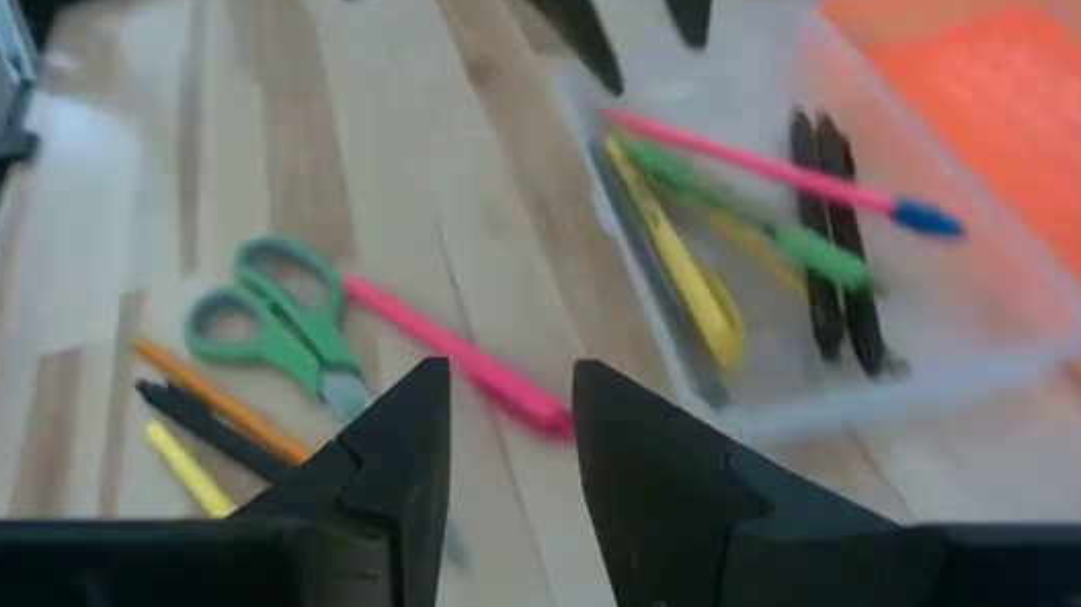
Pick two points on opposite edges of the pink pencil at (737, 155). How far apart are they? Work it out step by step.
Physical span ~ 16.7 cm
Endpoints: (607, 112), (962, 230)
Span in pixels = sqrt((962 - 607)**2 + (230 - 112)**2) = 374 px
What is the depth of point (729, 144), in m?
0.332
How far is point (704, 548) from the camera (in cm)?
6.4
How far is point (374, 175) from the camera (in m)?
0.379
